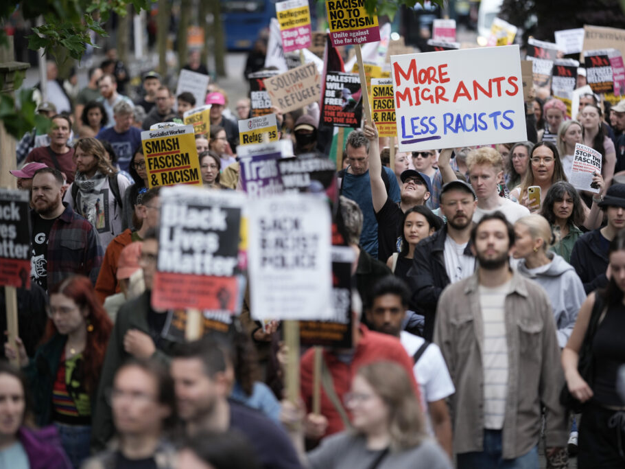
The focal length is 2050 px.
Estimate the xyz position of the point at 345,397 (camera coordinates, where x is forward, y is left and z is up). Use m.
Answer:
(9.74, -0.16, -0.77)

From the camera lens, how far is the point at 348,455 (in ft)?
27.9

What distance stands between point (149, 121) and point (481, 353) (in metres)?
19.1

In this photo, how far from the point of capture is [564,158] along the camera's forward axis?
2251cm

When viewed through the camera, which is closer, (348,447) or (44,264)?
(348,447)

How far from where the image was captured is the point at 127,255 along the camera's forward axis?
530 inches

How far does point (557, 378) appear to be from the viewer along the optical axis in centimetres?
1118

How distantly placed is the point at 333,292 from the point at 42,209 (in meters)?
6.14

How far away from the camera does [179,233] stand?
31.4 feet

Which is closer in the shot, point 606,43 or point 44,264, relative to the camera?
point 44,264

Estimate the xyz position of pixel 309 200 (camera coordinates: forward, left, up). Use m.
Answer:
(9.34, 0.01, 0.15)

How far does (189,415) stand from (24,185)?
1088 cm

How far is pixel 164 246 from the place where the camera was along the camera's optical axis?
378 inches

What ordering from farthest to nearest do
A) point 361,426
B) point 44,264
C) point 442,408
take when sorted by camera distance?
point 44,264
point 442,408
point 361,426

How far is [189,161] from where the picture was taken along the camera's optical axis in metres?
17.1

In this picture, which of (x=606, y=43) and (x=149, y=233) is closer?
(x=149, y=233)

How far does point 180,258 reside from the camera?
9.61m

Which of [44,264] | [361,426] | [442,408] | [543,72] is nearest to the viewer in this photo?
[361,426]

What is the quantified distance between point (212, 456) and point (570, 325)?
587cm

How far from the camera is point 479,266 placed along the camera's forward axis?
37.5 ft

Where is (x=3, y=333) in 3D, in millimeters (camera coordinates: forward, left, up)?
(12241, 1846, -589)

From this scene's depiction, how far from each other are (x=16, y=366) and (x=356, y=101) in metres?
11.8

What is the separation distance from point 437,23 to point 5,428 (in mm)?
33461
